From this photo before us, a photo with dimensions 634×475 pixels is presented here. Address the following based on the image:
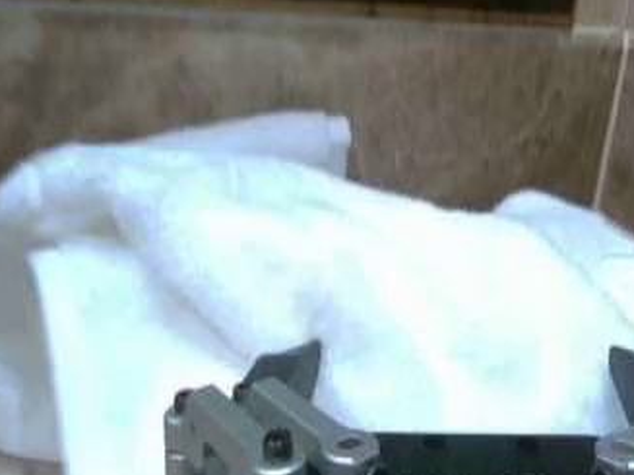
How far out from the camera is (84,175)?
249 millimetres

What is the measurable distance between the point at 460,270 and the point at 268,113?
0.498 ft

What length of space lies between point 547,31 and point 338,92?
0.171m

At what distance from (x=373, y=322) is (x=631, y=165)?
35.9 cm

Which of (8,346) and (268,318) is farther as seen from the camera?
(8,346)

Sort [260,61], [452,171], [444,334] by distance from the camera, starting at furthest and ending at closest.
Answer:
[452,171] → [260,61] → [444,334]

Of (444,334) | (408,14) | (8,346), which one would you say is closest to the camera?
(444,334)

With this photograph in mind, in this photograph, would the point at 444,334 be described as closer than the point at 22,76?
Yes

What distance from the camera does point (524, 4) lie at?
1.312ft

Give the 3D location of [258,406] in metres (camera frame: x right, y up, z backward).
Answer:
(-0.012, -0.028, -0.152)

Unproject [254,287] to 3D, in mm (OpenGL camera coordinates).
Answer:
(-19, -12, -212)

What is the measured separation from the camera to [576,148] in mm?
471

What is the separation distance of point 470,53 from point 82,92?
22.3 cm

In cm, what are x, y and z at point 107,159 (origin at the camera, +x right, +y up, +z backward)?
(-7.7, 2.3, -25.3)

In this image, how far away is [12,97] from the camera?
277mm

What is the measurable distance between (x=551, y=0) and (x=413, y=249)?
26.1cm

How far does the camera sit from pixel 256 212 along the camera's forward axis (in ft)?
0.741

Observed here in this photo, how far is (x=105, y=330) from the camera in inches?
8.61

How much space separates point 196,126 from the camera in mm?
317

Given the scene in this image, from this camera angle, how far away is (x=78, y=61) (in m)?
0.285

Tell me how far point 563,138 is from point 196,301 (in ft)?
1.111

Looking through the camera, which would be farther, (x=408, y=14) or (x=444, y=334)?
(x=408, y=14)

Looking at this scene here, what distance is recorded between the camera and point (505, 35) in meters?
0.400
